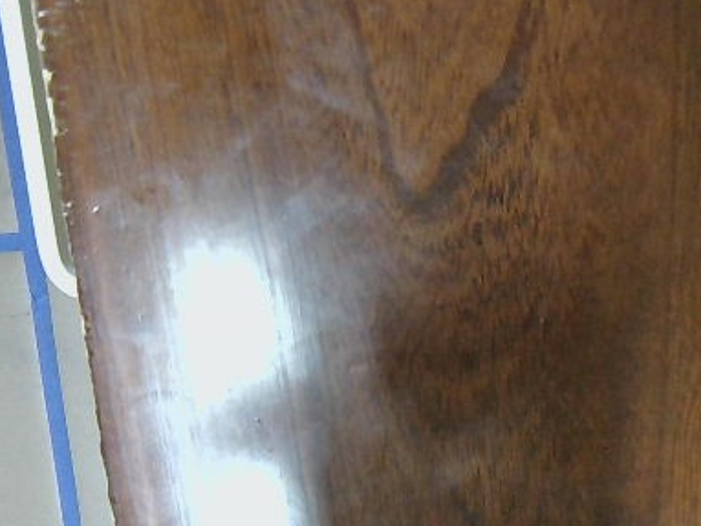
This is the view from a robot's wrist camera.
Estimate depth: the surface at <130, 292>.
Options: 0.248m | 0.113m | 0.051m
0.248m
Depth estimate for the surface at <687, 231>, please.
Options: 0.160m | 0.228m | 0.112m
0.228m
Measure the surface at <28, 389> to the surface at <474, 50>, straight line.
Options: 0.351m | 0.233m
0.351m
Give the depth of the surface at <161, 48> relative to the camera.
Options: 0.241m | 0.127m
0.241m
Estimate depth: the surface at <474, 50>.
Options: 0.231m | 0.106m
0.231m
